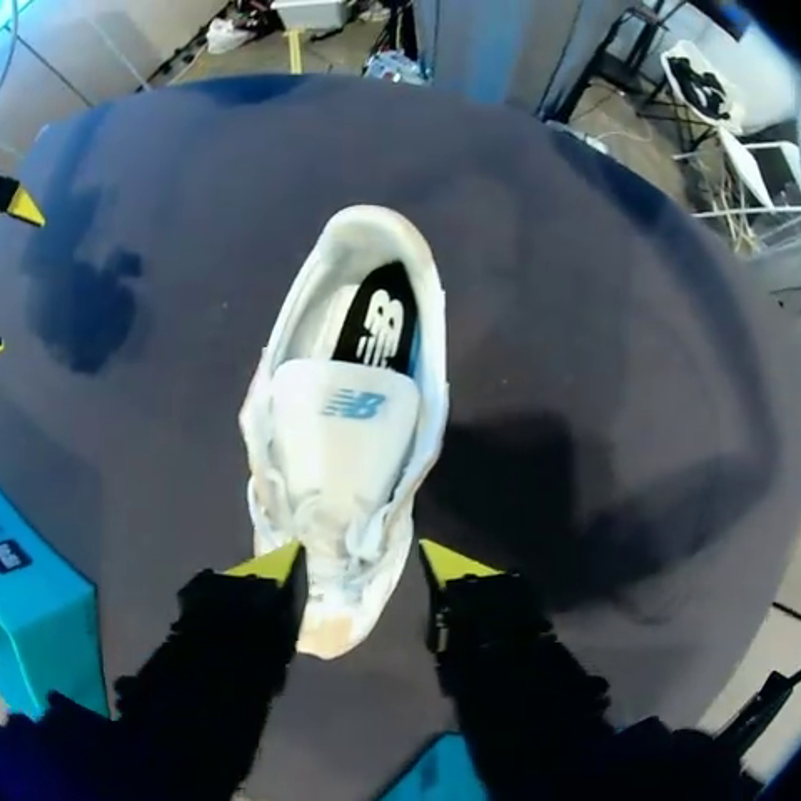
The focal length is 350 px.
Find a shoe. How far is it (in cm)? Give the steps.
Location: (344, 408)
Edges: (246, 400), (436, 458)
Size in the image = sqrt((436 - 246)**2 + (458 - 400)**2) = 199 px
Real size ~ 9.3 cm
Depth = focal length * real size / size in the image = 350 * 9.3 / 199 = 16.4 cm
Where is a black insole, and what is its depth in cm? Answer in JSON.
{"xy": [377, 329], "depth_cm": 21.4}
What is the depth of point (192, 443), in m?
0.269
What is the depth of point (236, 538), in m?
0.264
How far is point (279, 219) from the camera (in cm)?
26.9
